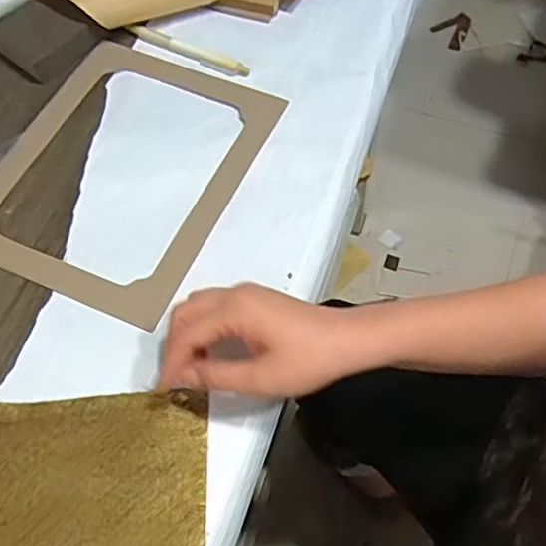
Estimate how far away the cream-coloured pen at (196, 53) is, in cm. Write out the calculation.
Edge pixels: (129, 29), (249, 73)
True size parallel to the image plane ≈ 12.4 cm
Size in the image = sqrt((249 - 129)^2 + (73 - 29)^2) = 128 px
Focal length ≈ 630 px
Depth = focal length * true size / size in the image = 630 * 12.4 / 128 = 61.0 cm
